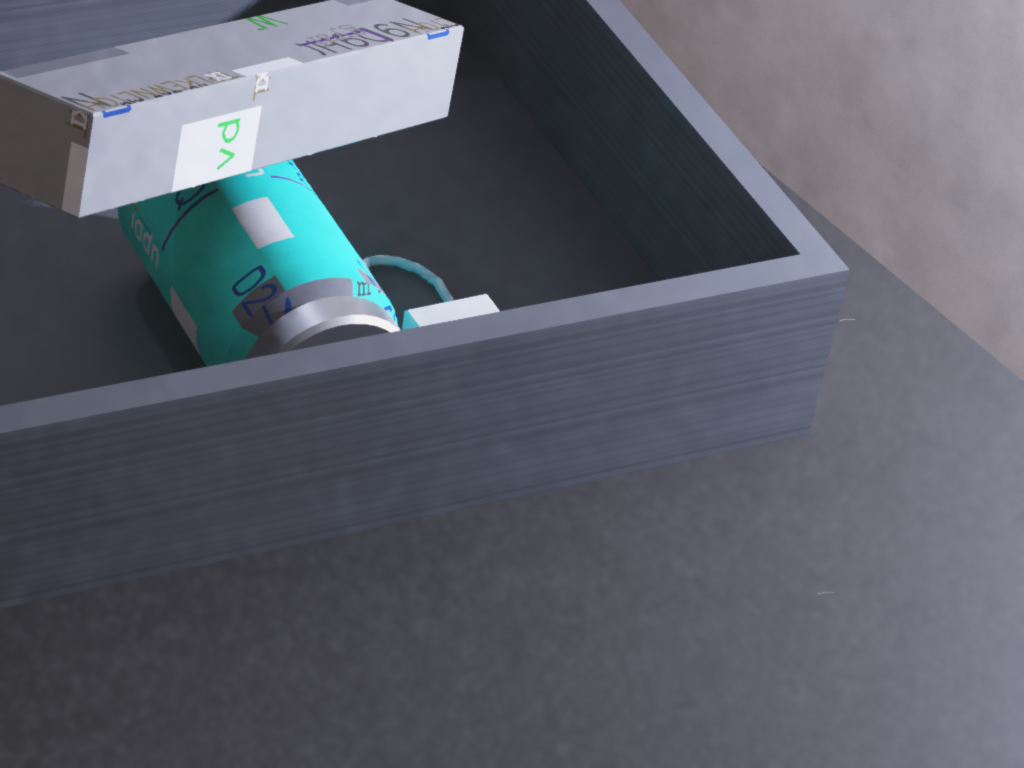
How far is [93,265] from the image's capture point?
4.102ft

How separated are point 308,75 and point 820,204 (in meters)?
0.734

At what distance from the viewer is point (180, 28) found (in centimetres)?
136.4

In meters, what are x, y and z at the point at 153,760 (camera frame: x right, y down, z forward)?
(-0.111, 0.117, 1.063)

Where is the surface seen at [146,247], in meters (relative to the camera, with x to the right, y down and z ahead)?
(-0.129, -0.048, 1.209)

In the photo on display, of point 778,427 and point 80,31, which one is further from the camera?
point 80,31

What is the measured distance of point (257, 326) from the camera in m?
1.151

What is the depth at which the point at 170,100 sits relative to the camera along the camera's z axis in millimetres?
1117

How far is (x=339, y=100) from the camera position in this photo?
1.201 m

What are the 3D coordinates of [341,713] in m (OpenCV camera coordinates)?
(-0.054, 0.105, 1.090)

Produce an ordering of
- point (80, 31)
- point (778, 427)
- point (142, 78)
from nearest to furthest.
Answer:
point (142, 78), point (778, 427), point (80, 31)

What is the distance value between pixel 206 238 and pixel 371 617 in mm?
150

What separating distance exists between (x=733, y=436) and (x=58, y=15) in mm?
325

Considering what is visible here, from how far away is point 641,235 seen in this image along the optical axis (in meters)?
1.296

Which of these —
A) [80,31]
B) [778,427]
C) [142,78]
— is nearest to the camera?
[142,78]

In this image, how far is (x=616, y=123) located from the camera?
129.8 cm

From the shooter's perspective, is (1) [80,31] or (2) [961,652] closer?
(2) [961,652]

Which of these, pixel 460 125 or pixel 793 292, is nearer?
pixel 793 292

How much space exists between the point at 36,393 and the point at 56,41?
0.205 m

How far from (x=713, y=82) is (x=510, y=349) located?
80.4cm

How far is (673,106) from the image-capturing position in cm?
125.5

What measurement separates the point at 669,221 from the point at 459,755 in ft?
0.893

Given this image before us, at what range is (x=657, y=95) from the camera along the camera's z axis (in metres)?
1.265
